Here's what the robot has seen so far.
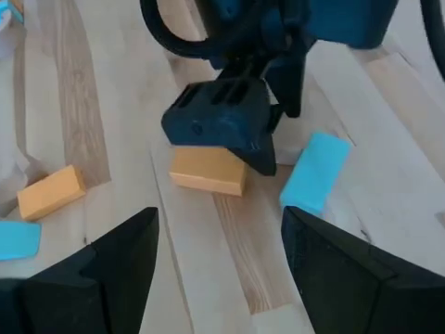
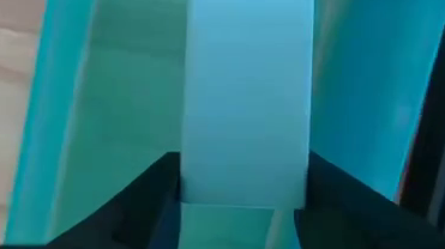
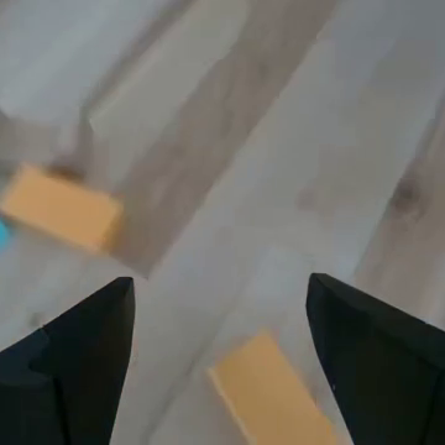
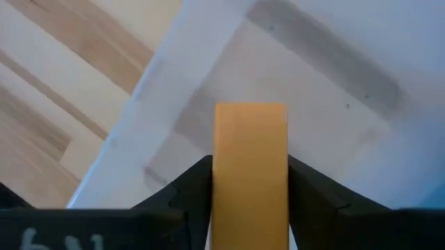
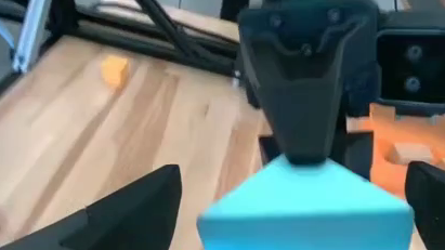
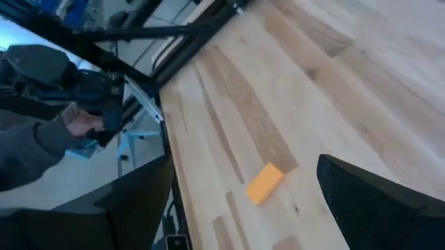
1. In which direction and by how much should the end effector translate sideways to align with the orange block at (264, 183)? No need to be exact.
Maybe 47 millimeters right.
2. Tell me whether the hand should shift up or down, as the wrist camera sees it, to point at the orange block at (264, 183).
I'd say down.
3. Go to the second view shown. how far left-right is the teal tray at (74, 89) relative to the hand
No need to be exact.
Roughly 64 millimeters left.
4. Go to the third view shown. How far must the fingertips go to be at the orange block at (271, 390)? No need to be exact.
That's about 72 millimeters.
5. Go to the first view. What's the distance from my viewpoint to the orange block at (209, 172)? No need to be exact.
Approximately 242 millimeters.
